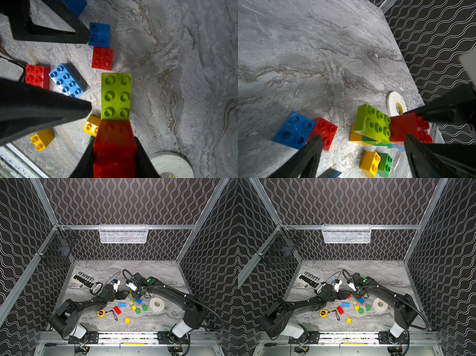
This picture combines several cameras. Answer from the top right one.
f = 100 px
tool tip to the blue square brick @ (294, 130): 3in.
